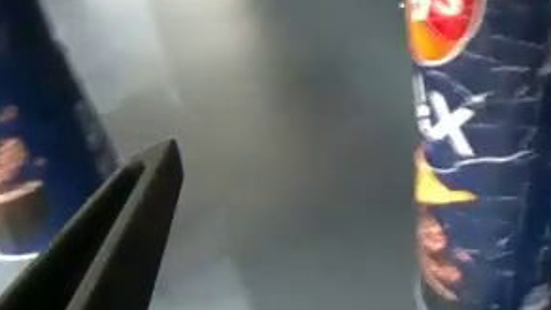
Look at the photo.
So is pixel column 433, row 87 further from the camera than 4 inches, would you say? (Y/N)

Y.

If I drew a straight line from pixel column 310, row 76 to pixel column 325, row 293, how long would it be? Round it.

6 inches.

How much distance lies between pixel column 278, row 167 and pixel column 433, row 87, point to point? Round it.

7 inches.

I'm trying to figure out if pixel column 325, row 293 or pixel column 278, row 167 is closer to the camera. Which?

Pixel column 325, row 293.

